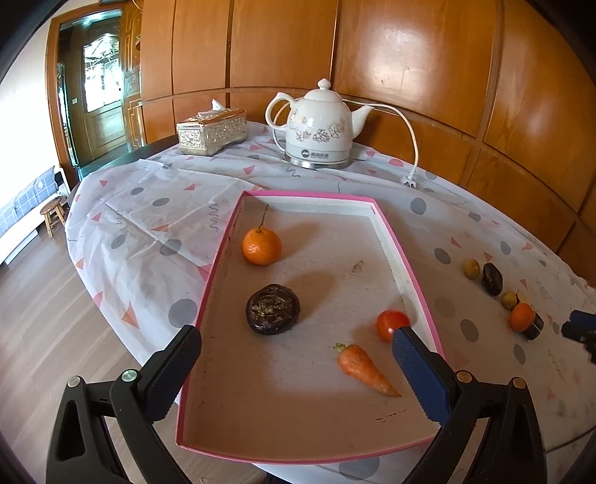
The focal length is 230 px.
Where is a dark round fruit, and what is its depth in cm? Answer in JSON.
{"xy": [272, 309], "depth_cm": 17.5}
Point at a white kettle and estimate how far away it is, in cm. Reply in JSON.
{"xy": [320, 128], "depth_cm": 39.8}
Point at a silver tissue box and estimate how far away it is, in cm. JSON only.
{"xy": [211, 131], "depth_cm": 47.2}
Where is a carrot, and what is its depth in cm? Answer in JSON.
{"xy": [363, 369], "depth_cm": 14.7}
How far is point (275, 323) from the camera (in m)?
0.171
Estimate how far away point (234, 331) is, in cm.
18.3
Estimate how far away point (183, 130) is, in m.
0.473
